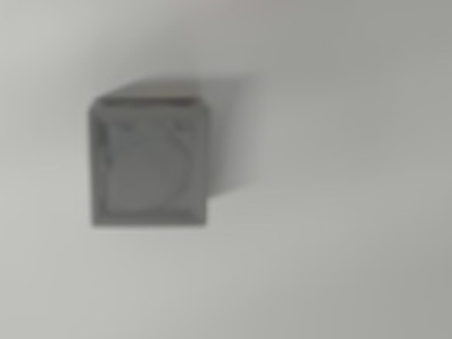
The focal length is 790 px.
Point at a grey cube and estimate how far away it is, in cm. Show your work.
Location: (146, 137)
Opposite edges: (91, 159), (206, 159)
Size in pixels = 206 − 91 = 115 px
Actual size ≈ 5.2 cm
Distance = focal length × actual size ÷ size in pixels = 790 × 5.2 ÷ 115 = 35.7 cm
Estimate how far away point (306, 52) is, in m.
0.393
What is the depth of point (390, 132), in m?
0.405
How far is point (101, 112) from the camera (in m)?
0.352
